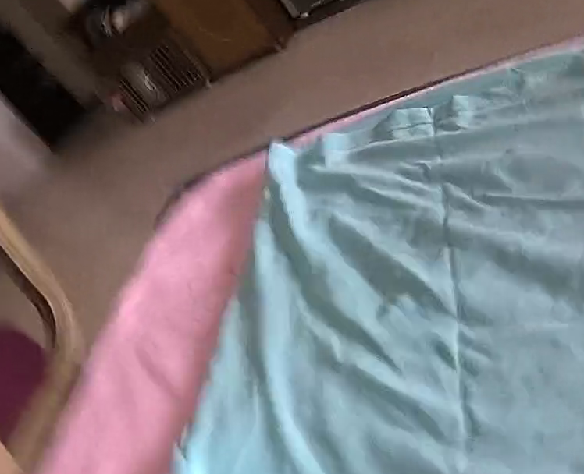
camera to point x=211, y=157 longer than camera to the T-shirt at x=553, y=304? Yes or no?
Yes.
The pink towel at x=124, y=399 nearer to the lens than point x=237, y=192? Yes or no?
Yes.
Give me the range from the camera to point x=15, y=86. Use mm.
Approximately 3433 mm.
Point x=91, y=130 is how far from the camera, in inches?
131 in.
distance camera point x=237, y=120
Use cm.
Roughly 185 cm from the viewpoint.
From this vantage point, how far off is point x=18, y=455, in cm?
36 cm, roughly.
